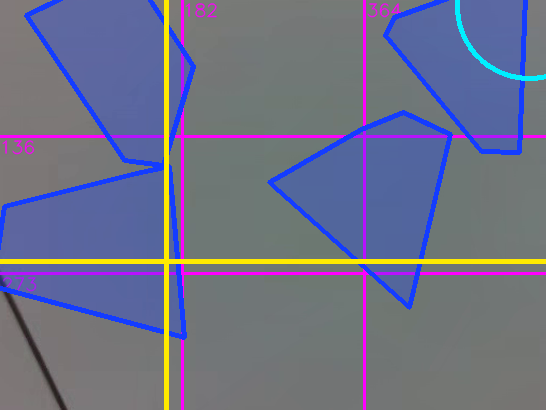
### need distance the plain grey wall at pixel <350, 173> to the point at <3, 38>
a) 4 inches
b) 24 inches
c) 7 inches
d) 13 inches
c

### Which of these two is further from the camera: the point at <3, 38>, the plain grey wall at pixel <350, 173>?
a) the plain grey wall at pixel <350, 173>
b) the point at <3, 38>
a

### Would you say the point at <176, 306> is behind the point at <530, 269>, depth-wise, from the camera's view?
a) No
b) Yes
a

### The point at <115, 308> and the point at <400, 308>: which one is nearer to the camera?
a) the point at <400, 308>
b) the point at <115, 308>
b

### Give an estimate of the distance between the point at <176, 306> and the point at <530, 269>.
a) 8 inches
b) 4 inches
a

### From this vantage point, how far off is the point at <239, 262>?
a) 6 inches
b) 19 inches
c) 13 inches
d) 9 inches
c

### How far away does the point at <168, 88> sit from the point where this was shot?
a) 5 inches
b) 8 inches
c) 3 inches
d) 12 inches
d

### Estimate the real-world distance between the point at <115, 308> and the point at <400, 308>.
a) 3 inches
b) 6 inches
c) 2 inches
b

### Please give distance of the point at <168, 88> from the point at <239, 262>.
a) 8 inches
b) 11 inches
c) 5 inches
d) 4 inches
d

